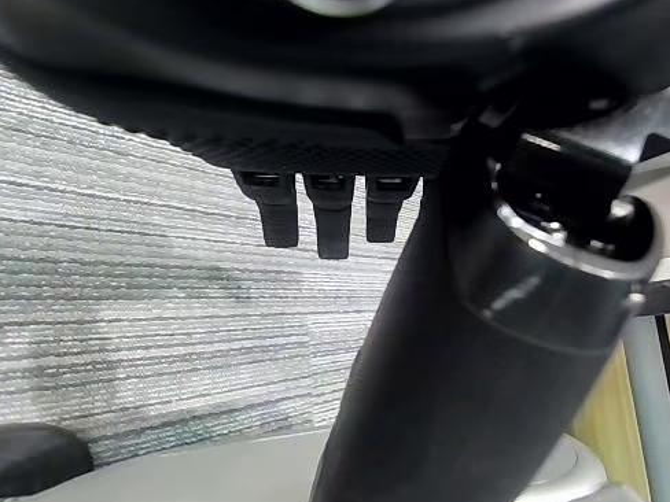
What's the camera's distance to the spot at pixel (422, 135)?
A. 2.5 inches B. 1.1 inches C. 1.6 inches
A
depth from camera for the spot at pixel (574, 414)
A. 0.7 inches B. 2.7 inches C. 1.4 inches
B
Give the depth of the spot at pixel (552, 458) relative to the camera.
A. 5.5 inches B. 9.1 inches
A
